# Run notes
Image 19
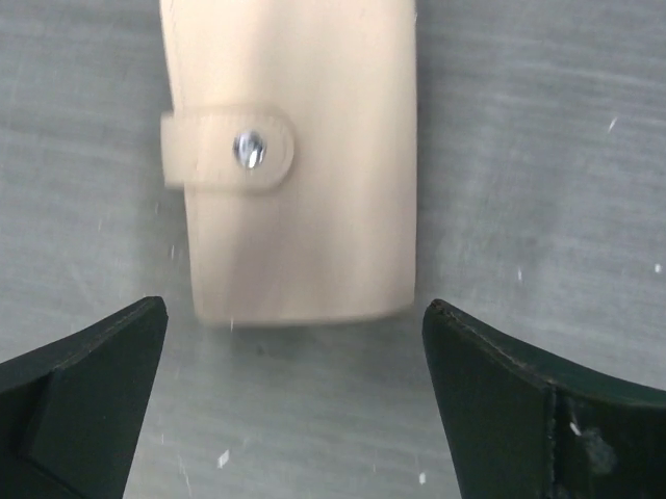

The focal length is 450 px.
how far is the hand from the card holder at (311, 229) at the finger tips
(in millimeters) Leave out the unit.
31
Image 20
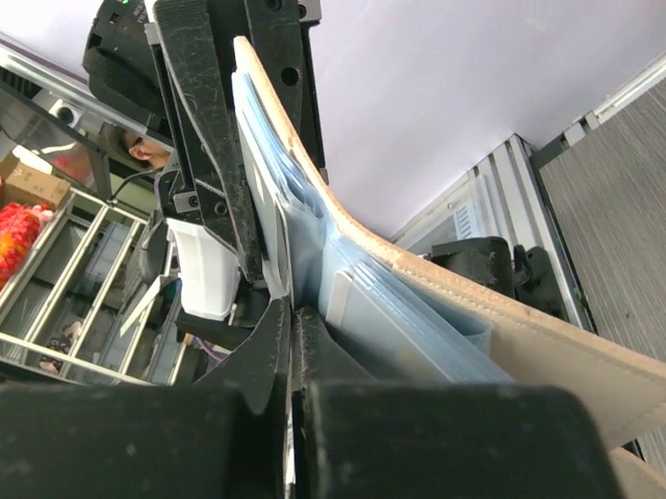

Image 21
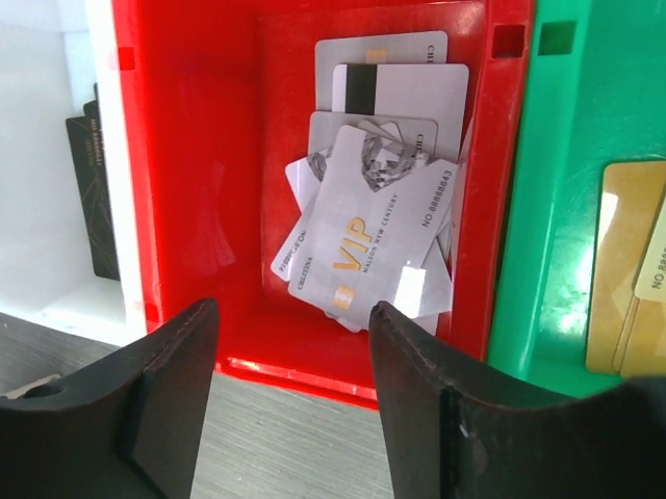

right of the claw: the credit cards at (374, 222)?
Yes
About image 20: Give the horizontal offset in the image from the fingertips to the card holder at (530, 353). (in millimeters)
49 right
